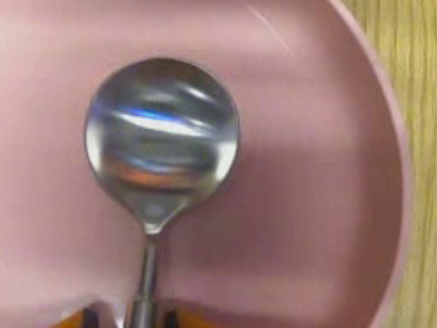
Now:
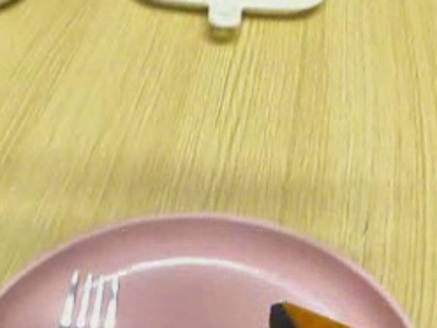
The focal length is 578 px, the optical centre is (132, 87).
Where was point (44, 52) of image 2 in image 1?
out of view
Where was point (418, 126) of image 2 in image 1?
out of view
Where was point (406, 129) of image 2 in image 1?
out of view
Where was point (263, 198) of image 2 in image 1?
out of view
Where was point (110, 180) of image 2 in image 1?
out of view
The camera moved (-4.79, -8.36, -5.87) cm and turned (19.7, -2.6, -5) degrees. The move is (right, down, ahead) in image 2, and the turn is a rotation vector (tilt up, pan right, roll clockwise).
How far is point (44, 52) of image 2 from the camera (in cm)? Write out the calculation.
Same point in image 1: out of view, so can't triangulate
Depth by eye ≈ 41.2 cm
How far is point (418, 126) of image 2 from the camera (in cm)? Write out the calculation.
Same point in image 1: out of view, so can't triangulate
Depth by eye ≈ 33.8 cm
